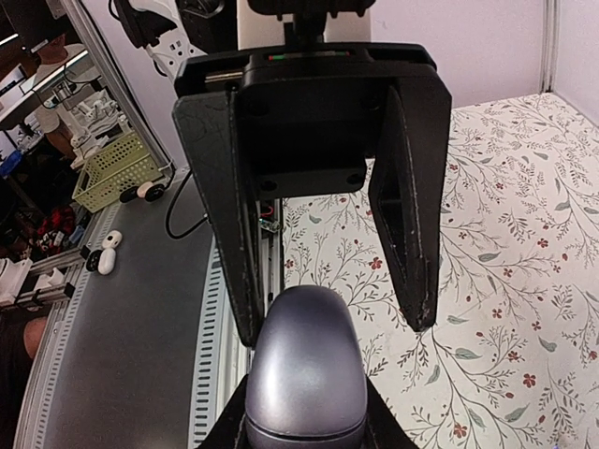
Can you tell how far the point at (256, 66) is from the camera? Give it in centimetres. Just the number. 10.0
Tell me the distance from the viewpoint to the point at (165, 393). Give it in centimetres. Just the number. 37.7
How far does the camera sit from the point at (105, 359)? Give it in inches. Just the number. 17.4
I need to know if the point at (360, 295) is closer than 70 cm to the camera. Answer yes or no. Yes.
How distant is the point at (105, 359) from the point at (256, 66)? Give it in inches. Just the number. 21.7
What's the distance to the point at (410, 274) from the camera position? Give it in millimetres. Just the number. 90
